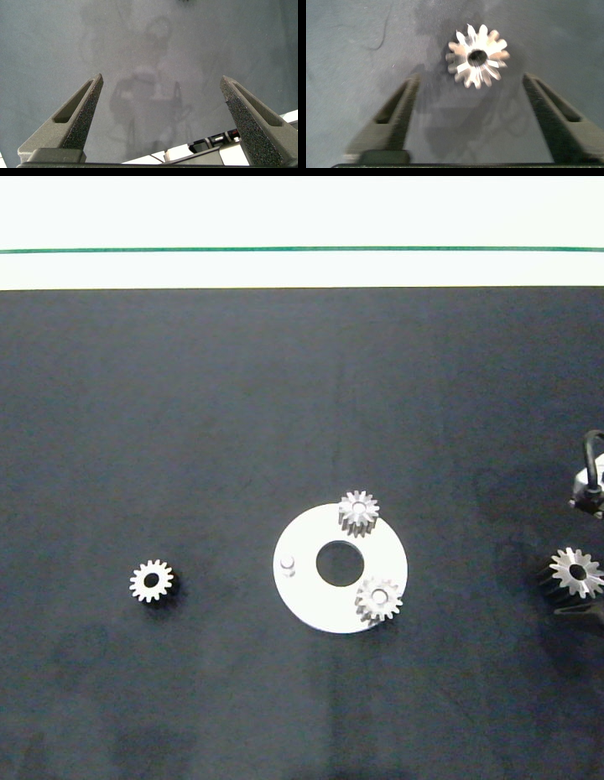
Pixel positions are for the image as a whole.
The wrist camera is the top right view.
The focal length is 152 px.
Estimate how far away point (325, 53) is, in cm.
14.5
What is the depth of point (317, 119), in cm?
17.6
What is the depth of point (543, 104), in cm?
9.3
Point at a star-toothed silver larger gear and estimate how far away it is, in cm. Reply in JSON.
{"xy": [478, 55], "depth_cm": 12.5}
